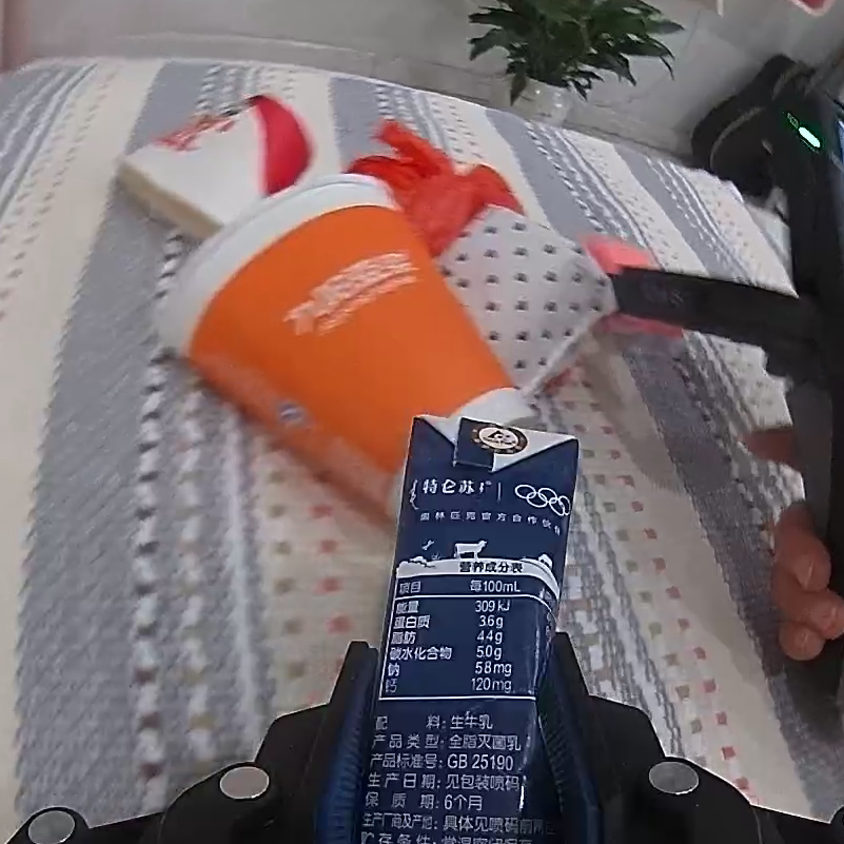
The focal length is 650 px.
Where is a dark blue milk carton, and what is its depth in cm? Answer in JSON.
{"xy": [464, 782], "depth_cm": 9.1}
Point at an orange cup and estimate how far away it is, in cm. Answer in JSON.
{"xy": [348, 339], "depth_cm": 18.1}
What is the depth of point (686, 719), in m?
0.200
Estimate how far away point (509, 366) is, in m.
0.227
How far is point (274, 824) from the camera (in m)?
0.071
